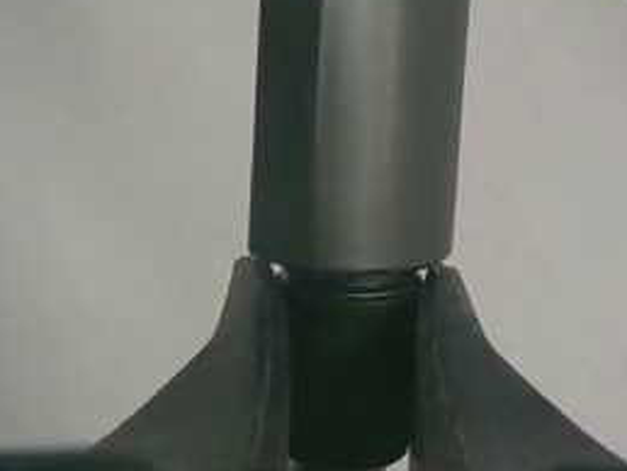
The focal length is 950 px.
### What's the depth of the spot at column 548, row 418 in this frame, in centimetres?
That's 9 cm.

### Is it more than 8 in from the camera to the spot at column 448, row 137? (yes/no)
No.

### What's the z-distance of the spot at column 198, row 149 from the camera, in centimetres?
It's roughly 40 cm from the lens.

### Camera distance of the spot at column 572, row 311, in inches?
Maybe 18 in.

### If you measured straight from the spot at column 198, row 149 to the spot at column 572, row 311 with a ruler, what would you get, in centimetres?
20 cm or so.

